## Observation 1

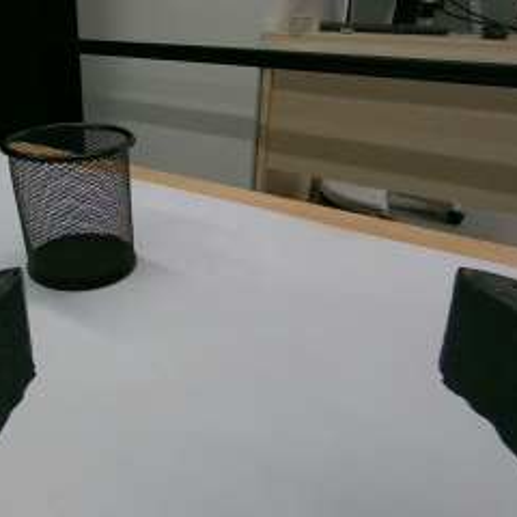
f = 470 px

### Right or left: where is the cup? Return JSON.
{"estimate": "left"}

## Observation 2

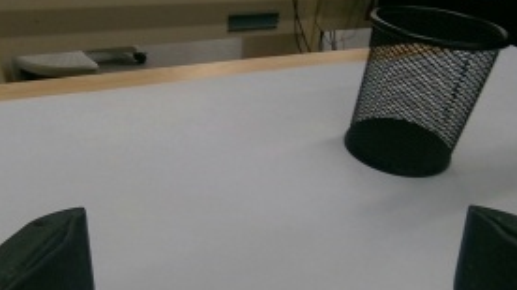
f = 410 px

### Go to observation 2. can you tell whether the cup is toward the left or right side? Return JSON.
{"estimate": "right"}

